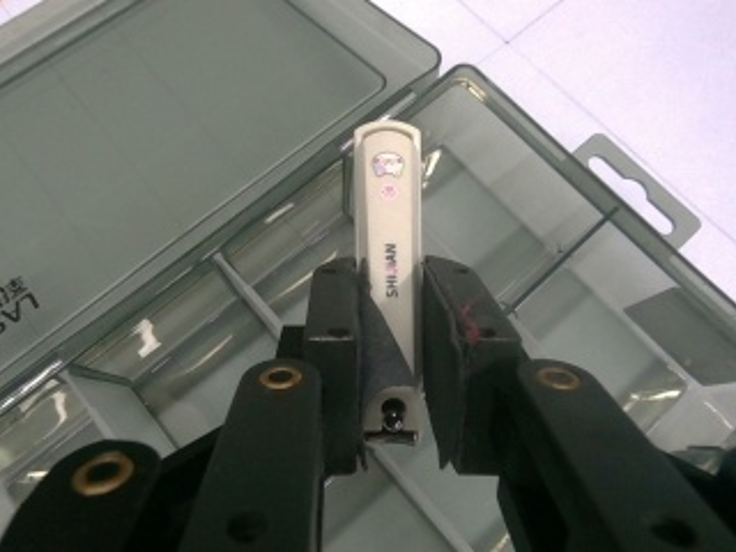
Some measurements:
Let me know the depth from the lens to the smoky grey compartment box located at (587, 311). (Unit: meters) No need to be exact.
0.18

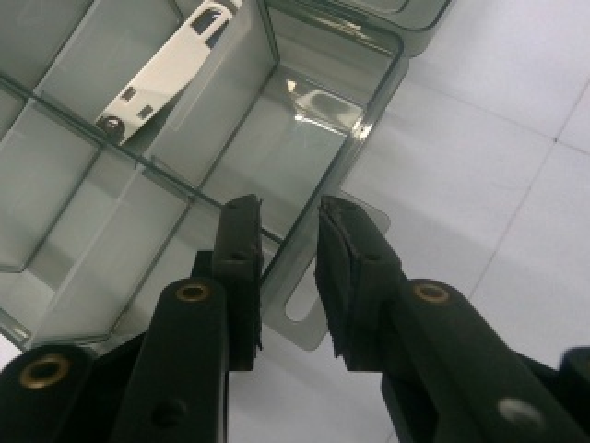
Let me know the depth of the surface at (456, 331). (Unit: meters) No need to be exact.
0.06

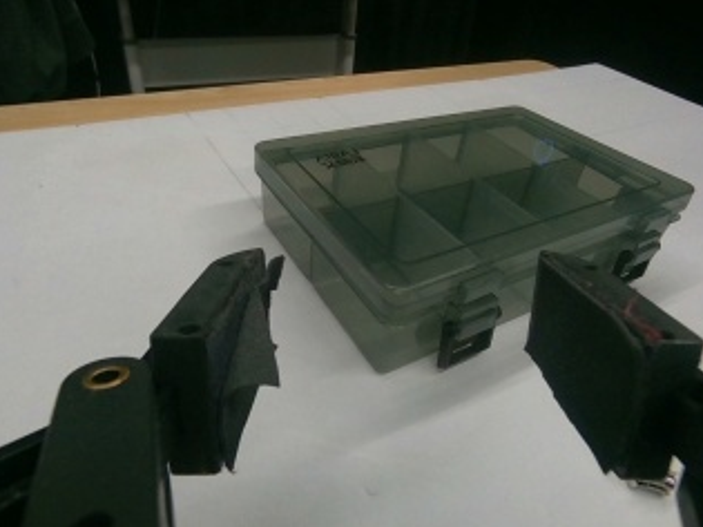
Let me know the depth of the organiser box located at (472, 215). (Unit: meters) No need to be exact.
0.27

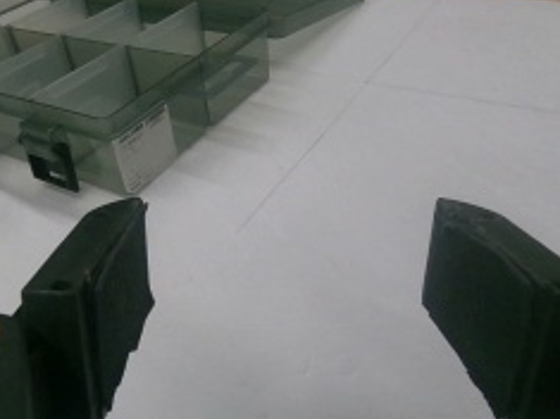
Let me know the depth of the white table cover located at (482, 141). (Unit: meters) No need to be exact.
0.24

